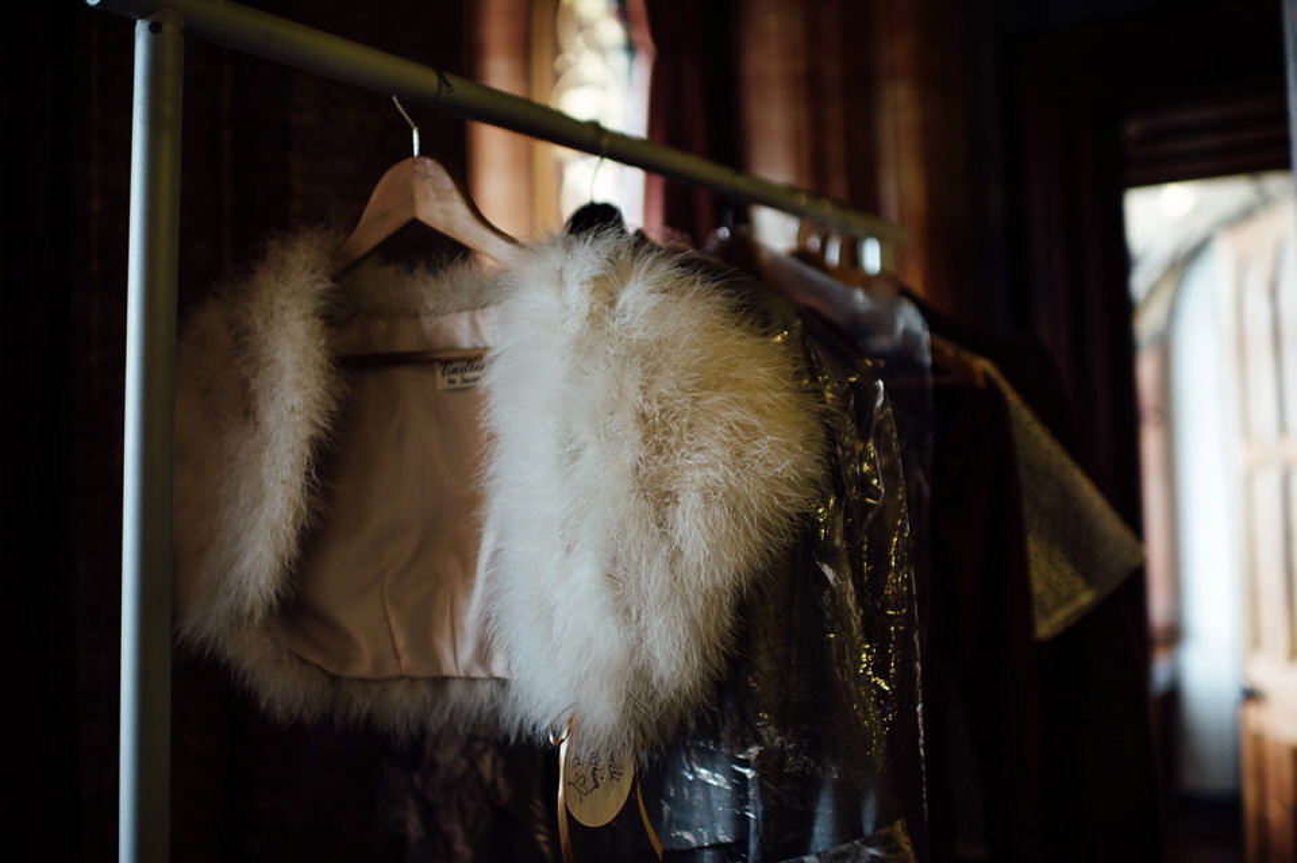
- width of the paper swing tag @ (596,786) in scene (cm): 5.7
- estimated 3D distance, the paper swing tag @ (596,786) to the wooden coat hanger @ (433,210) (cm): 49.3
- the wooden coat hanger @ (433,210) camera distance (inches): 33.7
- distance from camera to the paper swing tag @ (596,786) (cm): 74.6
